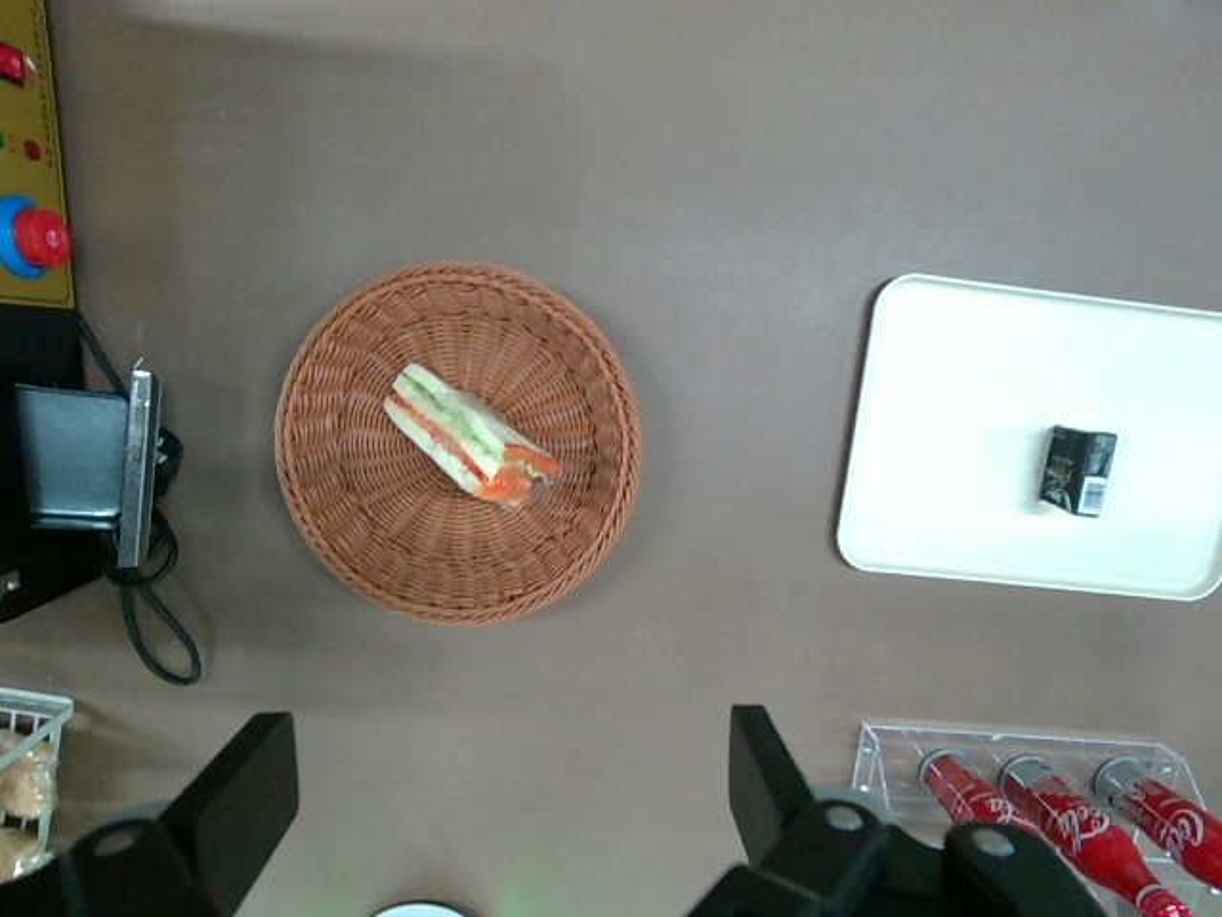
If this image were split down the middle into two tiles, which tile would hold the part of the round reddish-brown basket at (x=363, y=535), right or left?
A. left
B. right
A
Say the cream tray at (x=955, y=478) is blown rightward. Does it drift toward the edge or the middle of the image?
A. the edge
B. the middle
A
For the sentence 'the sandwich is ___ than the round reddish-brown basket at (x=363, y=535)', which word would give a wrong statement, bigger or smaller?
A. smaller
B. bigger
B
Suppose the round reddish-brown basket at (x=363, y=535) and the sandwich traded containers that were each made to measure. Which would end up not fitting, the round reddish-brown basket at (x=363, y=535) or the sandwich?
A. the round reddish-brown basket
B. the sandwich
A
